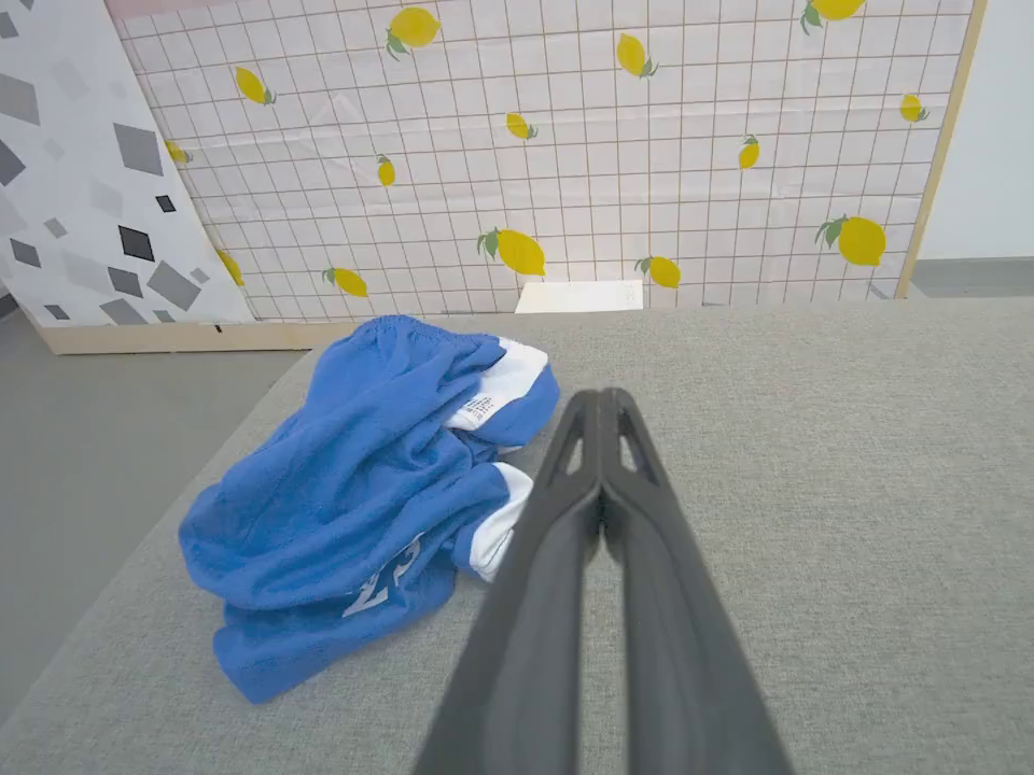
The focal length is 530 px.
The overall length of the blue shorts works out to 19 centimetres.
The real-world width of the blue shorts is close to 13 centimetres.
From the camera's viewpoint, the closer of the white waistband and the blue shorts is the blue shorts.
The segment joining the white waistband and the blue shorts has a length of 11 centimetres.
